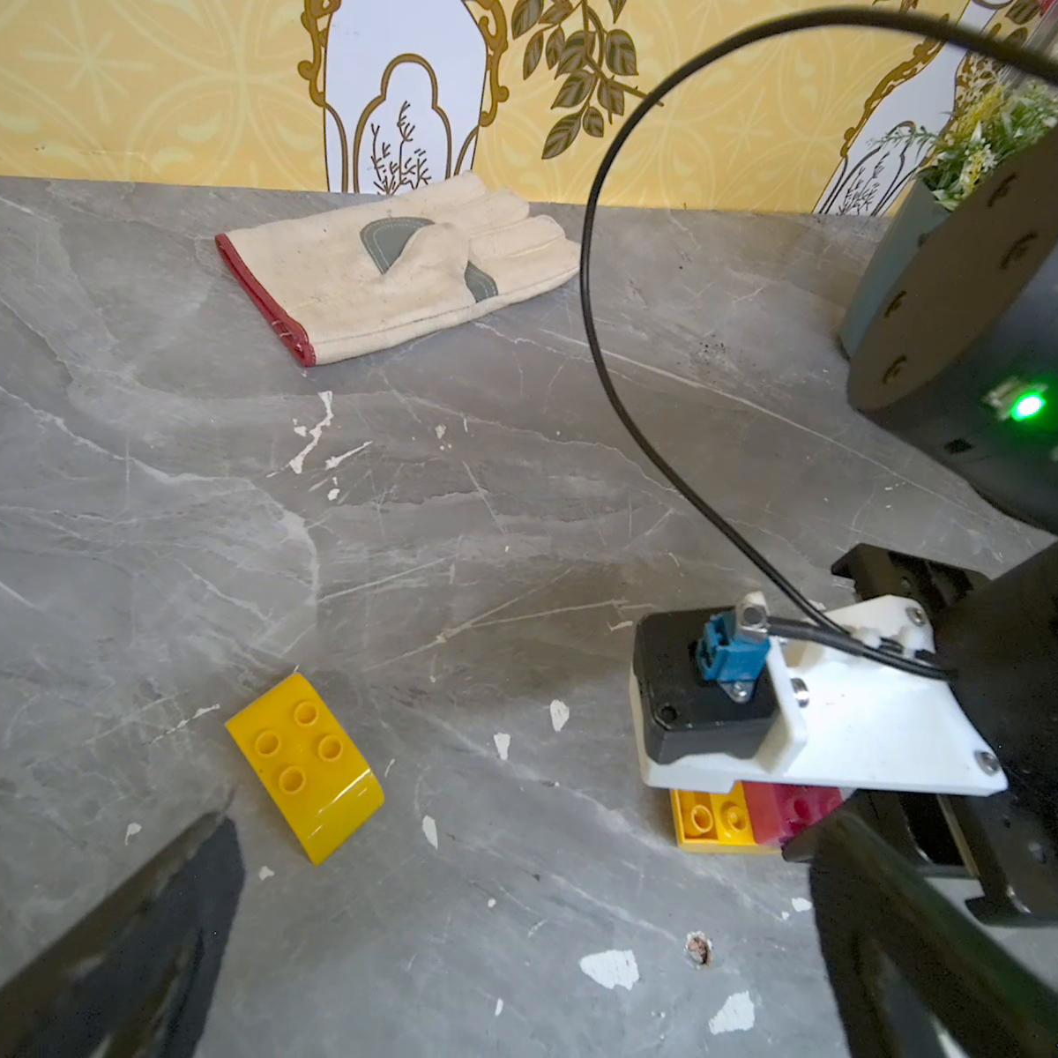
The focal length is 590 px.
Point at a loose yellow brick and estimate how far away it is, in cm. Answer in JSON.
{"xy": [303, 767], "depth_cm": 21.9}
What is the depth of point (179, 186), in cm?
43.9
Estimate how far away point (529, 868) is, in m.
0.234
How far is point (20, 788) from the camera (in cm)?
21.4
